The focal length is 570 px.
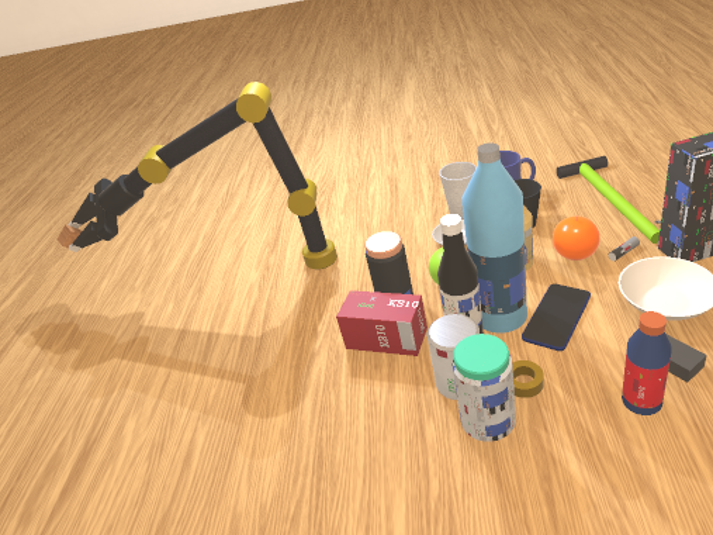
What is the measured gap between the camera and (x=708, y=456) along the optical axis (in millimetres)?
688

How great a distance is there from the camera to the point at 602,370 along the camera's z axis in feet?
2.707

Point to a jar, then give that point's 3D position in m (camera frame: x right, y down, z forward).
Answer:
[388, 263], at (0.055, -0.006, 0.966)

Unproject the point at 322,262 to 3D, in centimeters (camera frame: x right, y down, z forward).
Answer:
(-6.7, -1.0, 116.3)

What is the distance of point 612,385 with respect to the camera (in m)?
0.802

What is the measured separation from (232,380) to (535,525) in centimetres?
52.8

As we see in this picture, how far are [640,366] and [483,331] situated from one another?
0.869 ft

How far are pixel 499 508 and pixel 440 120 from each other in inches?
46.96

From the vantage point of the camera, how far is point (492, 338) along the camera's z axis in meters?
0.734

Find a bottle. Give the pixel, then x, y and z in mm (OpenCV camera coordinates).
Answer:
[497, 241], at (204, -38, 821)

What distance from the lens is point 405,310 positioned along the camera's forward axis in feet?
2.982

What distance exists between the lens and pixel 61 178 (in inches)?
73.10

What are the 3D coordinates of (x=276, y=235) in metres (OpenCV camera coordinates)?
(-0.180, -0.072, 1.317)

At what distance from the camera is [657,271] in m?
0.939

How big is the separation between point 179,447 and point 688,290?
0.839 meters

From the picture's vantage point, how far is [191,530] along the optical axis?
76.8cm
